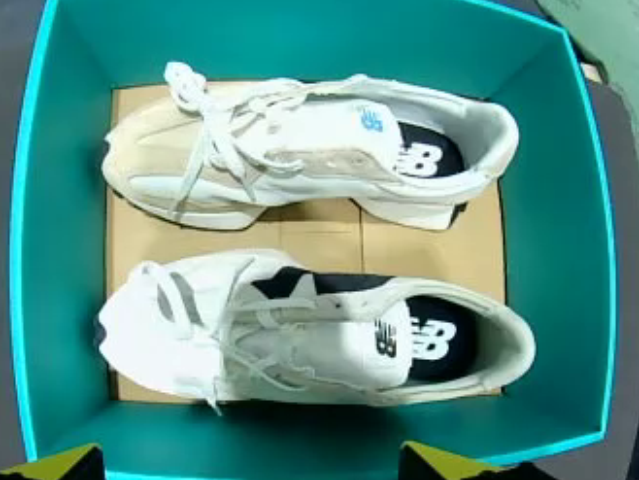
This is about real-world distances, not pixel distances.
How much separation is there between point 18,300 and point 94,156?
151mm

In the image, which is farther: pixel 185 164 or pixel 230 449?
pixel 185 164

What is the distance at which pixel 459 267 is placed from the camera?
352mm

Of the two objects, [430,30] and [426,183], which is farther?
[430,30]

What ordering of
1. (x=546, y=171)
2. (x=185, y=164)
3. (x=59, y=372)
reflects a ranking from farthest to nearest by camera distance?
(x=546, y=171) → (x=185, y=164) → (x=59, y=372)

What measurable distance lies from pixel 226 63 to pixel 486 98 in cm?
24.8

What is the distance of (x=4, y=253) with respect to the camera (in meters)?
0.290

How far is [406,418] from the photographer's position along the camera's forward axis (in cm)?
26.9

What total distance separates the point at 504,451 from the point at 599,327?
0.113 m

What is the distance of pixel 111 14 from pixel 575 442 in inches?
16.41

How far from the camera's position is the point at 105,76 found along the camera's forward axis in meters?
0.295

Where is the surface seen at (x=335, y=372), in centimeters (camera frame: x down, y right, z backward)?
(7.5, 1.0, -22.7)

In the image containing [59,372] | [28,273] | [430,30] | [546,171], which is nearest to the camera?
[28,273]

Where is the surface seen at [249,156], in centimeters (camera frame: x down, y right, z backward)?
(-4.9, -3.9, -23.4)

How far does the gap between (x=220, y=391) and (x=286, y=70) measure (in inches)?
10.17

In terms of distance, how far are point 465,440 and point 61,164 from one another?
306mm

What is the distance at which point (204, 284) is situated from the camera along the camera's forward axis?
25.2 centimetres

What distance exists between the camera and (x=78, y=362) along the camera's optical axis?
22.9 centimetres

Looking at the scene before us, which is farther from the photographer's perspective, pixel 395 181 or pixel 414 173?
pixel 414 173

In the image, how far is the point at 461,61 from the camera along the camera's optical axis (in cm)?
31.3

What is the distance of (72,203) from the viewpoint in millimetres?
236

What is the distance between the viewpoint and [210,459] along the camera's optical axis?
0.194 meters

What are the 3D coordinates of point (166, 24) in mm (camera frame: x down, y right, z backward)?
(-157, -99, -249)
